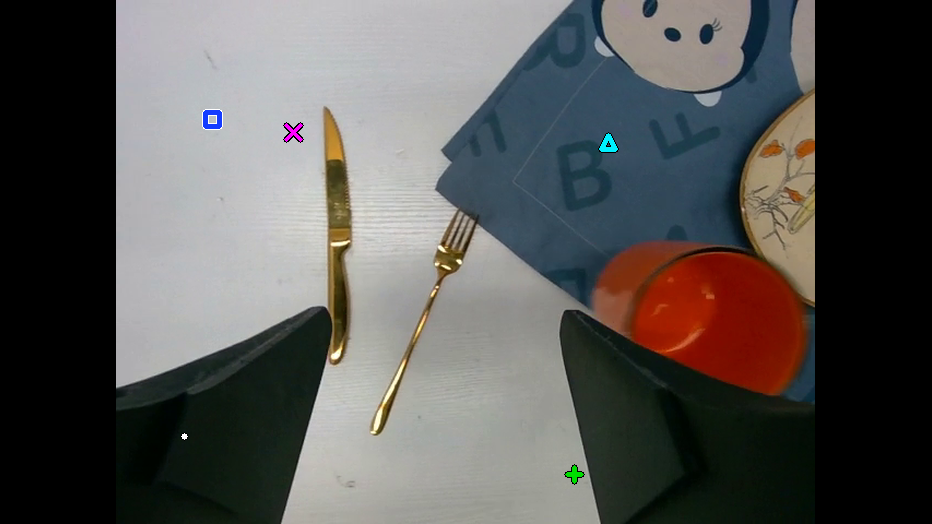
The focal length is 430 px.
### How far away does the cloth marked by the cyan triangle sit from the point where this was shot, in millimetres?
About 372 millimeters.

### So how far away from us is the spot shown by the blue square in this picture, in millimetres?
Close to 352 millimeters.

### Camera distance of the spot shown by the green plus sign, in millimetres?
Roughly 388 millimeters.

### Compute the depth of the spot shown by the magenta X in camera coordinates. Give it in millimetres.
The depth is 357 millimeters.

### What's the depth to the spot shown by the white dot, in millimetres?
Looks like 72 millimeters.

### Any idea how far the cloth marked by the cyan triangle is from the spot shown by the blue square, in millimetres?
The distance is about 337 millimeters.

